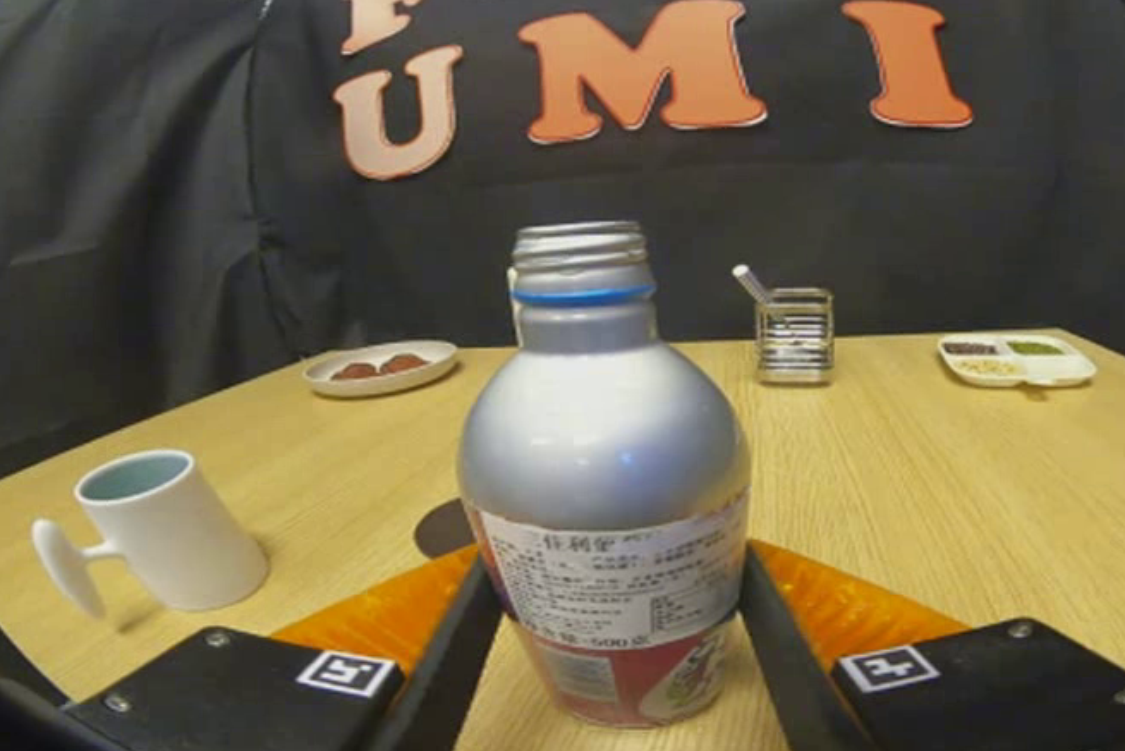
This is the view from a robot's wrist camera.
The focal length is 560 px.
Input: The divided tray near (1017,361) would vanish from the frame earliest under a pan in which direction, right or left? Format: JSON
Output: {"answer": "left"}
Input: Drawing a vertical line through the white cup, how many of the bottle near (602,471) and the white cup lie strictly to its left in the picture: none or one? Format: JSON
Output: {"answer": "none"}
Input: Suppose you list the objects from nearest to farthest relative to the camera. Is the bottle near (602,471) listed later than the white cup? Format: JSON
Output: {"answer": "no"}
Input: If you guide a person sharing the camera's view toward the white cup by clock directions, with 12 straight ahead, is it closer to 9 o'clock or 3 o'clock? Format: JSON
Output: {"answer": "9 o'clock"}
